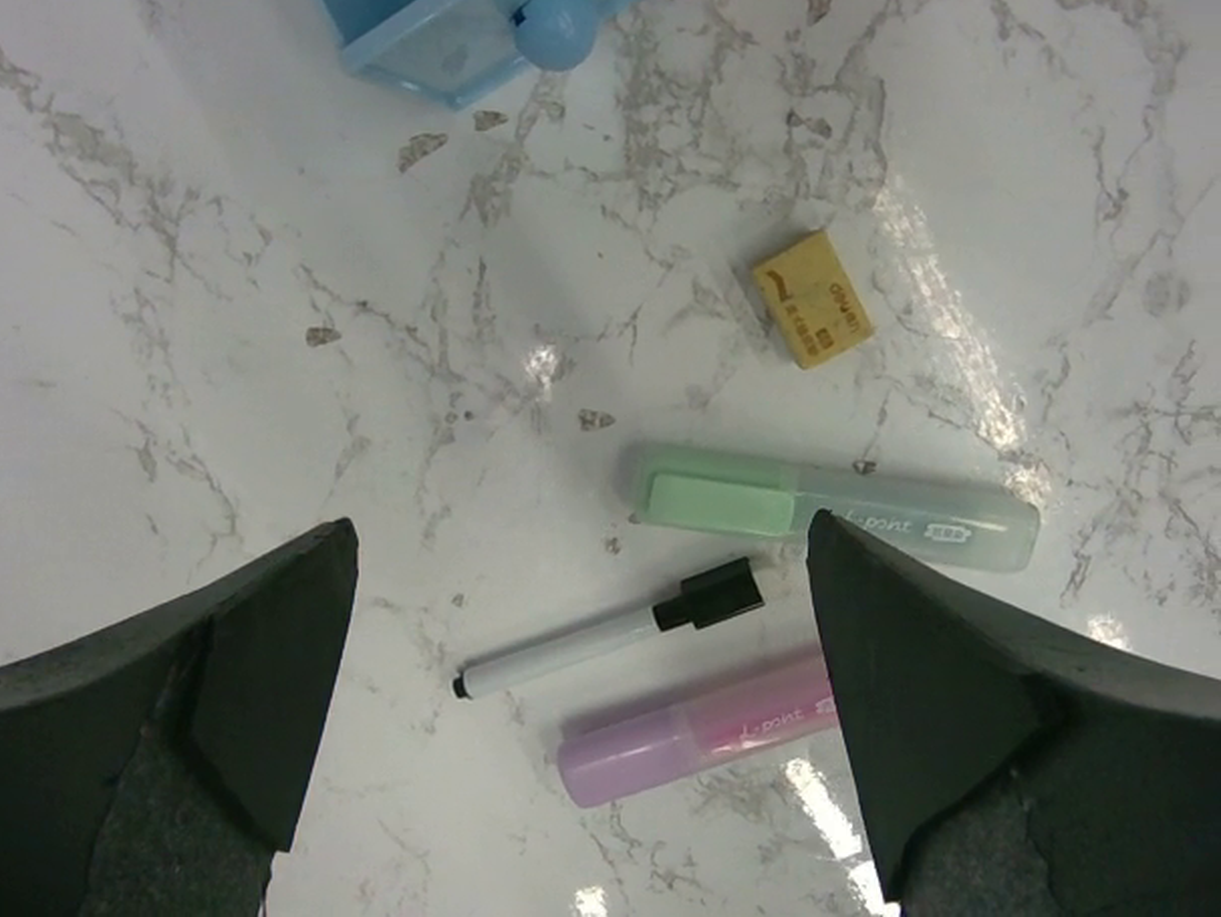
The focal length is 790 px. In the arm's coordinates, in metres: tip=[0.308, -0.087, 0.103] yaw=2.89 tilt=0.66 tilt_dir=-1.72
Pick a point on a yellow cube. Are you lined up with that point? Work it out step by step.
Yellow cube: pixel (817, 299)
Going straight down, the gripper lands at: (606, 428)
Gap right in the picture ≈ 0.058 m
Gap up in the picture ≈ 0.040 m
Picture right, in the arm's axes = (cos(yaw), sin(yaw)) = (cos(2.89), sin(2.89)) = (-0.969, 0.249)
Picture up, in the arm's axes = (-sin(yaw), cos(yaw)) = (-0.249, -0.969)
Move = gap right × picture right + gap up × picture up = 0.058 × (-0.969, 0.249) + 0.040 × (-0.249, -0.969) = (-0.066, -0.024) m
Goal = tip + move = (0.308, -0.087) + (-0.066, -0.024) = (0.242, -0.111) m
Distance to move = √((-0.066)² + (-0.024)²) = 0.070 m
Lined up (within 0.02 m)? 0.070 ≥ 0.02, so no
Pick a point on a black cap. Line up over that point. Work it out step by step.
Black cap: pixel (720, 593)
Going straight down, the gripper lands at: (606, 428)
Gap right in the picture ≈ 0.035 m
Gap up in the picture ≈ -0.050 m
Picture right, in the arm's axes = (cos(yaw), sin(yaw)) = (cos(2.89), sin(2.89)) = (-0.969, 0.249)
Picture up, in the arm's axes = (-sin(yaw), cos(yaw)) = (-0.249, -0.969)
Move = gap right × picture right + gap up × picture up = 0.035 × (-0.969, 0.249) + (-0.050) × (-0.249, -0.969) = (-0.021, 0.057) m
Goal = tip + move = (0.308, -0.087) + (-0.021, 0.057) = (0.287, -0.030) m
Distance to move = √((-0.021)² + 0.057²) = 0.061 m
Lined up to begin with (within 0.02 m)? 0.061 ≥ 0.02, so no
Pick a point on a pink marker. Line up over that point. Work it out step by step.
Pink marker: pixel (710, 726)
Going straight down, the gripper lands at: (606, 428)
Gap right in the picture ≈ 0.033 m
Gap up in the picture ≈ -0.094 m
Picture right, in the arm's axes = (cos(yaw), sin(yaw)) = (cos(2.89), sin(2.89)) = (-0.969, 0.249)
Picture up, in the arm's axes = (-sin(yaw), cos(yaw)) = (-0.249, -0.969)
Move = gap right × picture right + gap up × picture up = 0.033 × (-0.969, 0.249) + (-0.094) × (-0.249, -0.969) = (-0.009, 0.099) m
Goal = tip + move = (0.308, -0.087) + (-0.009, 0.099) = (0.299, 0.012) m
Distance to move = √((-0.009)² + 0.099²) = 0.099 m
Lined up to begin with (within 0.02 m)? 0.099 ≥ 0.02, so no
